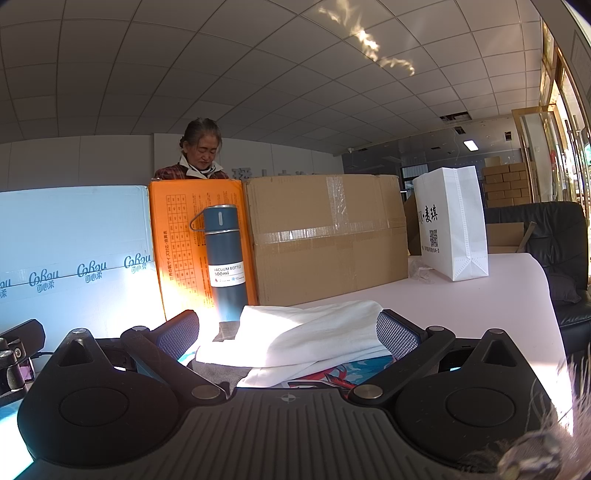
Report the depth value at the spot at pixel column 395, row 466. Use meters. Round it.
It's about 0.03 meters away.

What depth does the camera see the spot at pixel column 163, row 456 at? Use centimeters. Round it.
3 centimeters or so.

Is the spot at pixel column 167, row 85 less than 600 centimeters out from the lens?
Yes

